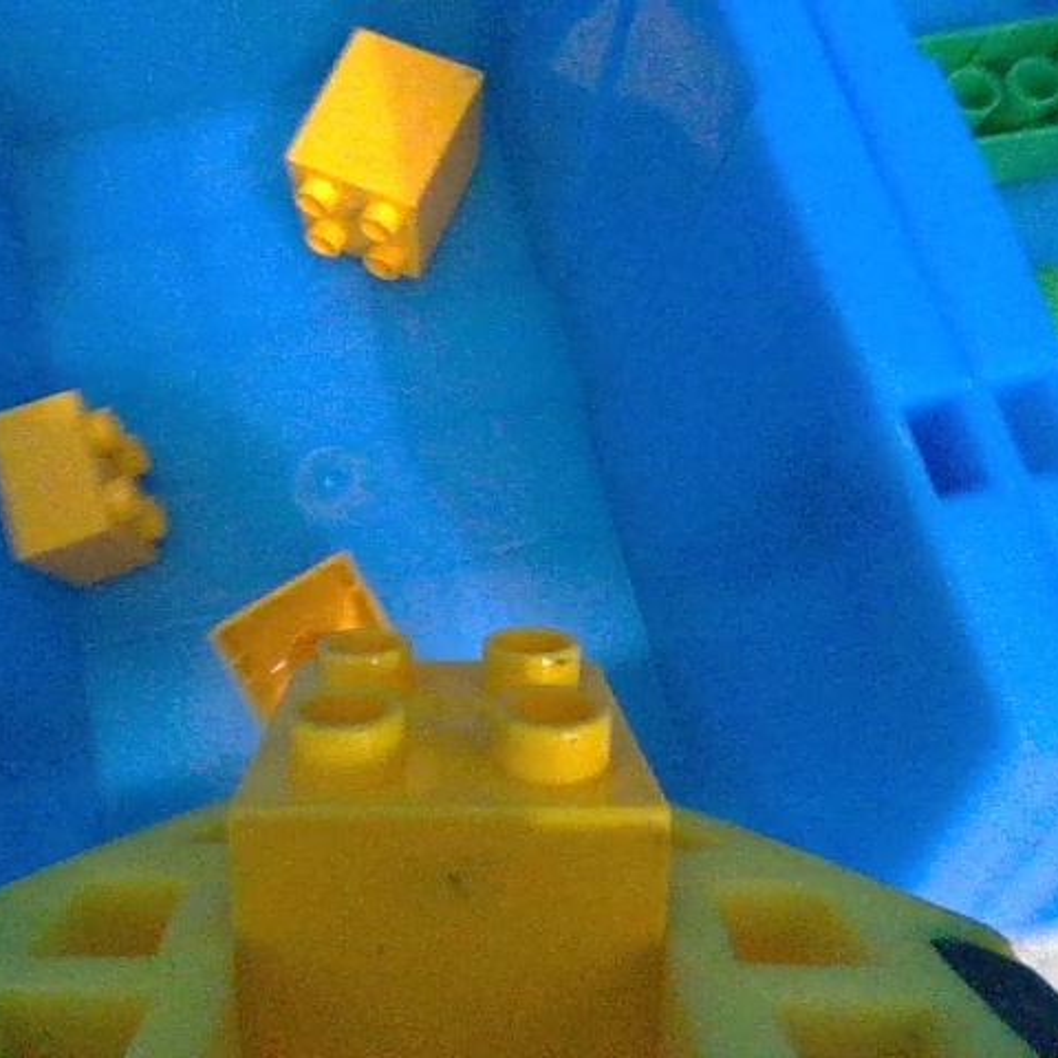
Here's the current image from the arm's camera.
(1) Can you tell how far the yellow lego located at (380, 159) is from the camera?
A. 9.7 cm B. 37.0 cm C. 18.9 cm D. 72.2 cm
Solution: C
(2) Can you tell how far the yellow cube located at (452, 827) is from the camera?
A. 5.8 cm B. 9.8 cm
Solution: A
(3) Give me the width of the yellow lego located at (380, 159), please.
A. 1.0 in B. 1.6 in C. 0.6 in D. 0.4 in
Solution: B
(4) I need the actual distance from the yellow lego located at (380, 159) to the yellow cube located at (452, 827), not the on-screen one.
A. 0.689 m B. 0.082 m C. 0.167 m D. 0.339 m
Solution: C
